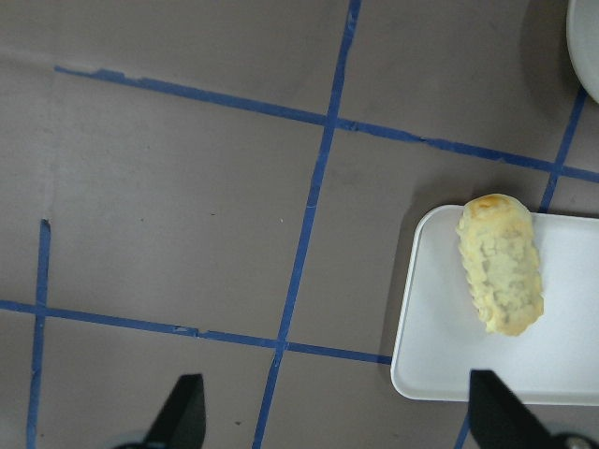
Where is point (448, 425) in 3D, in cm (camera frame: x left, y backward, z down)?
(-17.1, -50.4, 23.3)

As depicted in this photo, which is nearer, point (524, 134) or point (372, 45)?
point (372, 45)

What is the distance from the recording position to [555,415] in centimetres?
51.2

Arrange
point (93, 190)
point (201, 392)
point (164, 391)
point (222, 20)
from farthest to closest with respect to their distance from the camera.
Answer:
point (164, 391), point (93, 190), point (222, 20), point (201, 392)

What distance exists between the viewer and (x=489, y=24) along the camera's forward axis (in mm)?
395

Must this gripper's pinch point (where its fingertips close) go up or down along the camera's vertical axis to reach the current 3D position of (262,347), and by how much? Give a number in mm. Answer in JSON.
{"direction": "down", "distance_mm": 72}

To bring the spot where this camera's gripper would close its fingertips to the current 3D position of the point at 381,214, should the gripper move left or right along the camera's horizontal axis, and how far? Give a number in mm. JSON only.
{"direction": "right", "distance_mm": 68}

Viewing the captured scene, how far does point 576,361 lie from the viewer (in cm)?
49.1

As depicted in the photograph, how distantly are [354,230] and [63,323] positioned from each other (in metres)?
0.307

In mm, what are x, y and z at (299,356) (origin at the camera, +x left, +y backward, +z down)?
(2, -466, 142)

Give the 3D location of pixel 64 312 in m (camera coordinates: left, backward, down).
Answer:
(0.238, -0.435, 0.089)

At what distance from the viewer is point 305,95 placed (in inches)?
15.68

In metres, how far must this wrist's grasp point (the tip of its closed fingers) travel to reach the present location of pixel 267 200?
0.276

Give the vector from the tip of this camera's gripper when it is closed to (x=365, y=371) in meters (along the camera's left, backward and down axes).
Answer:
(-0.058, -0.317, 0.104)

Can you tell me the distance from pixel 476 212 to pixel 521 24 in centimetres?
17.7

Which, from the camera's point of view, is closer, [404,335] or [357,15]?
[357,15]

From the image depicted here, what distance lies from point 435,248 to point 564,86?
196 mm

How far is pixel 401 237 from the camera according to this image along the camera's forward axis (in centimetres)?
44.1

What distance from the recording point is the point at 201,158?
0.405m

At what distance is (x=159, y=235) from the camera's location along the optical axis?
1.381 ft

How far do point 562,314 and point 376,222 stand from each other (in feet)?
0.781

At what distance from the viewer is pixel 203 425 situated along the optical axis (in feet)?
0.474

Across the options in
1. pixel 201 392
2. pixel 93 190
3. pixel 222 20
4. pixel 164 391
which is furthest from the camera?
pixel 164 391

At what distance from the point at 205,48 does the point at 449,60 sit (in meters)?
0.221

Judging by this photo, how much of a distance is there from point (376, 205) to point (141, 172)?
0.226 m

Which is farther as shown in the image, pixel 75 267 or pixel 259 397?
pixel 259 397

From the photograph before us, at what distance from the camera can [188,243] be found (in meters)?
0.425
